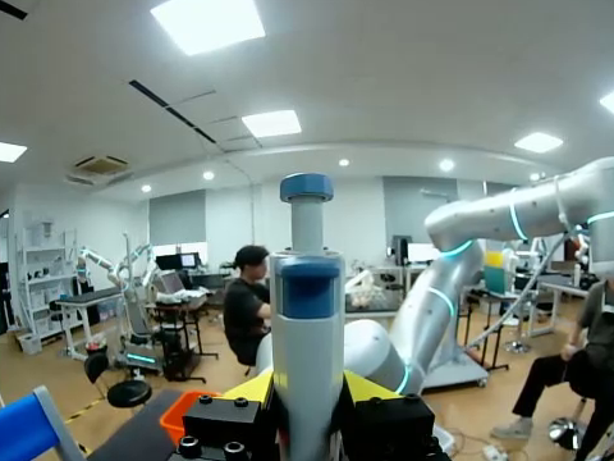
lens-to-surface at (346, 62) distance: 192 cm
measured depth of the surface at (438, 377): 179 cm
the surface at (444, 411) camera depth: 142 cm
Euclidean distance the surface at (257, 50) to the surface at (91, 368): 242 cm
